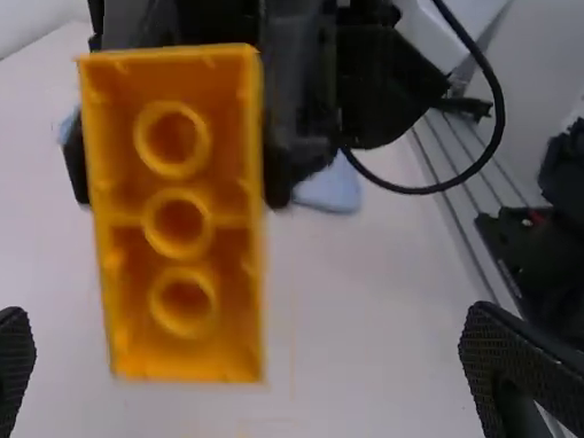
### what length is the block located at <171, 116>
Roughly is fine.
6 cm.

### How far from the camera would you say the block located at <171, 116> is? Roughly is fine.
Roughly 8 cm.

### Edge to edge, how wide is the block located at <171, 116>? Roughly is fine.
Maybe 3 cm.

